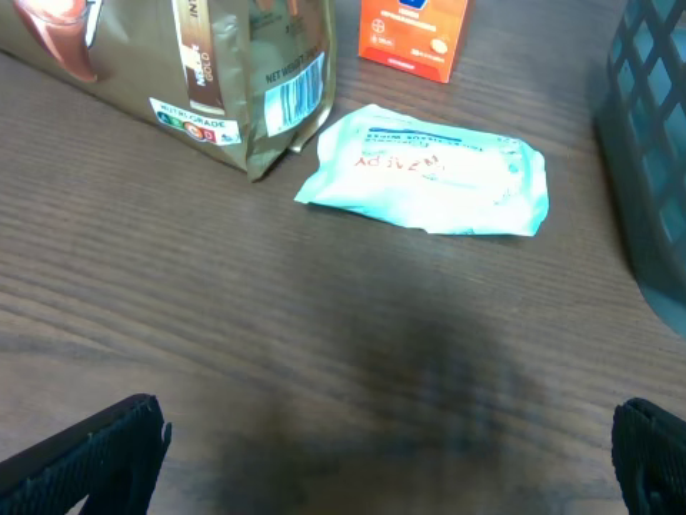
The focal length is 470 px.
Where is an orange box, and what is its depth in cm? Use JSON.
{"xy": [410, 30], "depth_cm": 30.2}
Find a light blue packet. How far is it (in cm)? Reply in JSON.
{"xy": [443, 179], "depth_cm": 23.4}
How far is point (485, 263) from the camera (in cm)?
24.3
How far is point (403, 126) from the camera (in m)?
0.249
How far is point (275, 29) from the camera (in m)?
0.201
